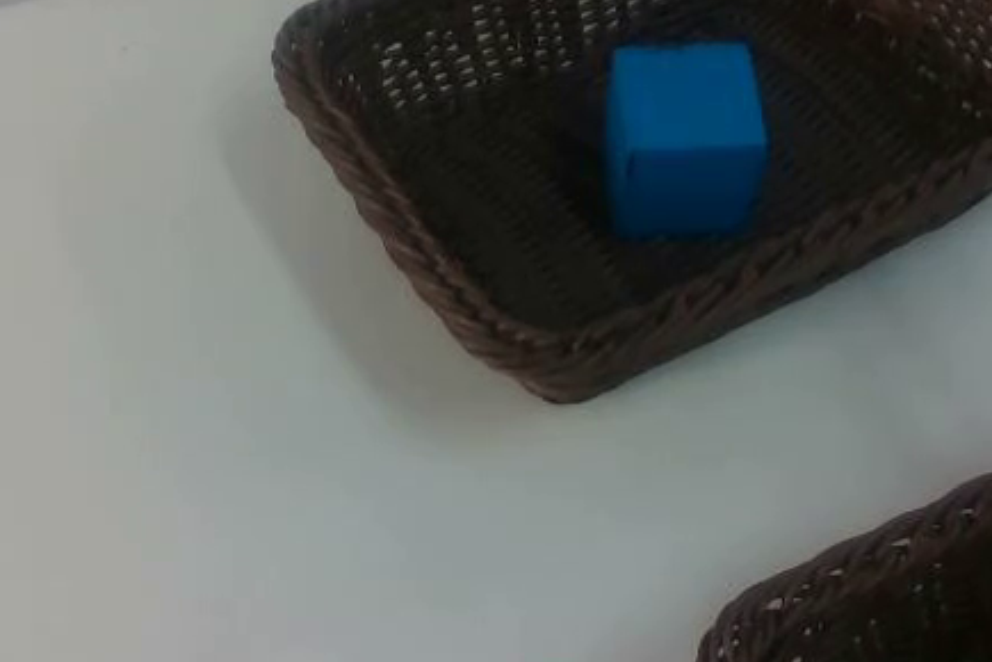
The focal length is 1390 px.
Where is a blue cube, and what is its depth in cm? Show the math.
Pixel: (685, 119)
Endpoints: (687, 46), (687, 236)
Size in pixels = 236 - 46 = 190 px
True size ≈ 6.9 cm
Depth = focal length * true size / size in pixels = 1390 * 6.9 / 190 = 50.5 cm
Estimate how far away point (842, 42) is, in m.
0.60
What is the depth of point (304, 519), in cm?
48.0
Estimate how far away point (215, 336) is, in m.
0.52
